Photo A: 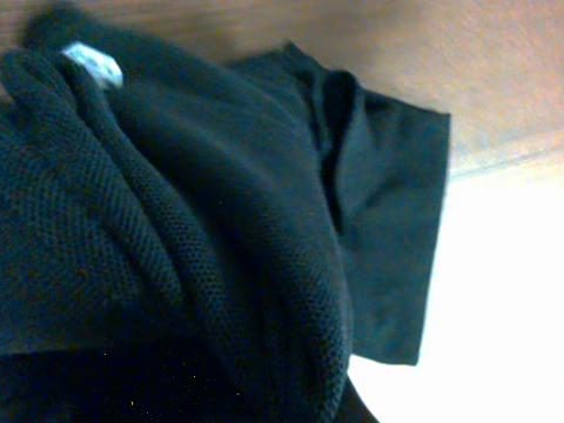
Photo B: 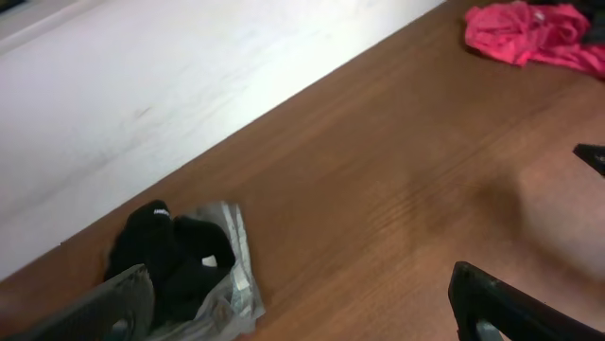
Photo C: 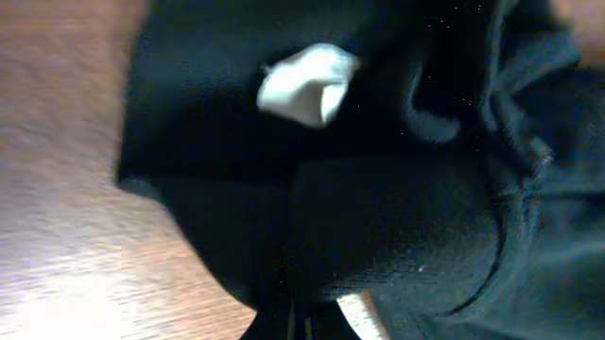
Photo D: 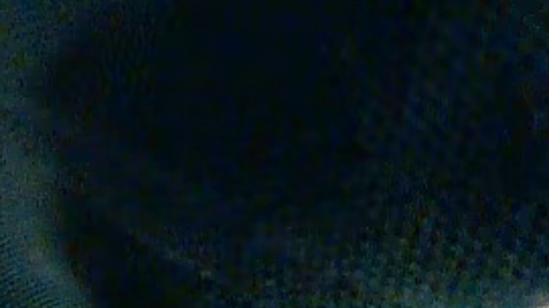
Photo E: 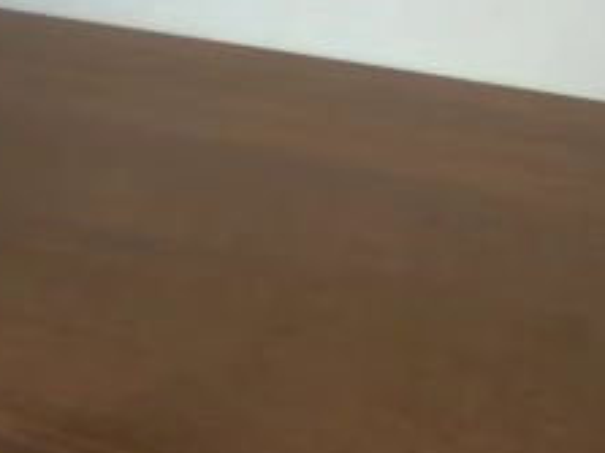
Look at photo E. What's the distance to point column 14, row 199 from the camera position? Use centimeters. The camera is 47.3cm from point column 14, row 199.
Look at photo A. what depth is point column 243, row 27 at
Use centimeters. The depth is 25.6cm.
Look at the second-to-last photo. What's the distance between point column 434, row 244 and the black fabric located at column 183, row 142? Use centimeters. Best guess: 2.5cm.
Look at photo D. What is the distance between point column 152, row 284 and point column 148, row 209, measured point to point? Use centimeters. Just about 0.9cm.
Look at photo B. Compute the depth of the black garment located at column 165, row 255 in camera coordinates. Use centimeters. Maybe 49.5cm.
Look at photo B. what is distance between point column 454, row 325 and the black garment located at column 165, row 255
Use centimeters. Straight line: 45.3cm.
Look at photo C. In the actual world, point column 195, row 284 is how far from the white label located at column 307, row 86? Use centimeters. That's roughly 8.7cm.
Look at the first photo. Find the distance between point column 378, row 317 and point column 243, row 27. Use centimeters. Best guess: 23.1cm.
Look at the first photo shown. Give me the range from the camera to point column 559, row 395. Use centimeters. Estimated at 36.5cm.
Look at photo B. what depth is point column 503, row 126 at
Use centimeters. Close to 60.2cm.
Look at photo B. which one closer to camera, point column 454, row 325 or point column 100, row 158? The closer one is point column 454, row 325.
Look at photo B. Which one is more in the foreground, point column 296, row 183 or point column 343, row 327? The nearer one is point column 343, row 327.
